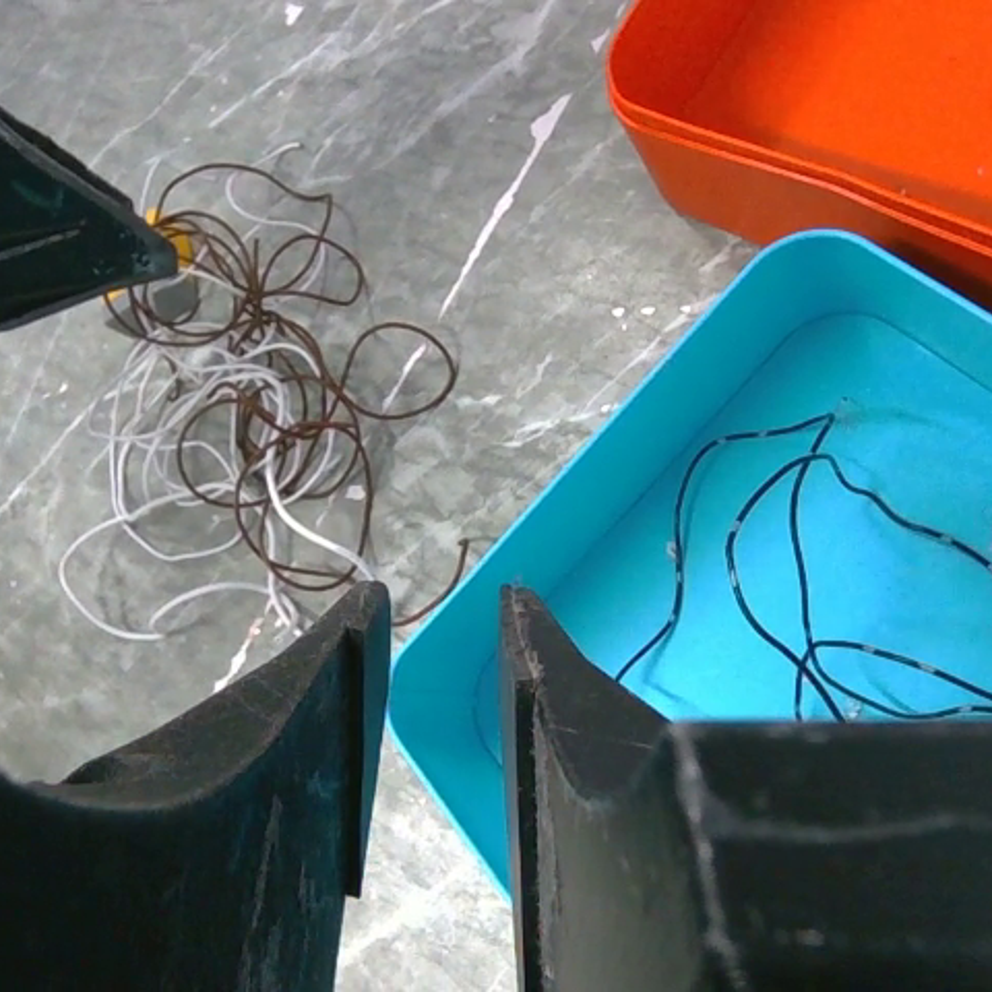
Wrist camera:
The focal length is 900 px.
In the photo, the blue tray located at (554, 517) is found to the right of the gripper.
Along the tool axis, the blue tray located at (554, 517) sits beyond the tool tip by 0.079 meters.
